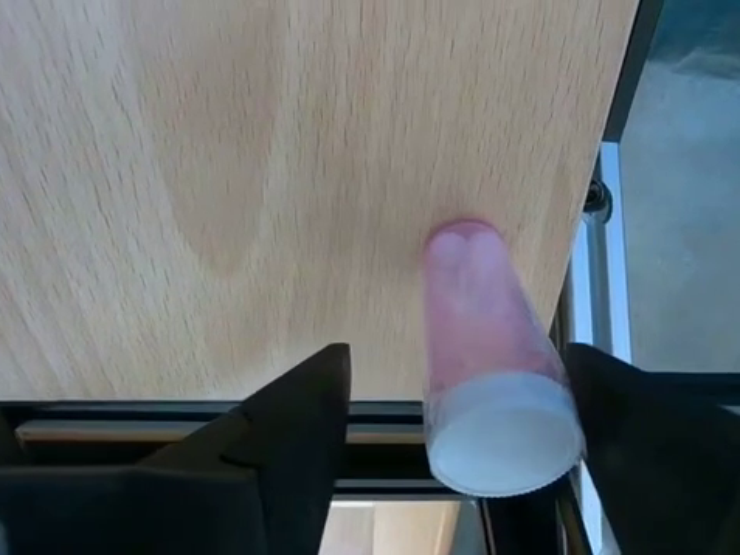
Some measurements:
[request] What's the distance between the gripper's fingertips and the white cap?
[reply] 1.2 inches.
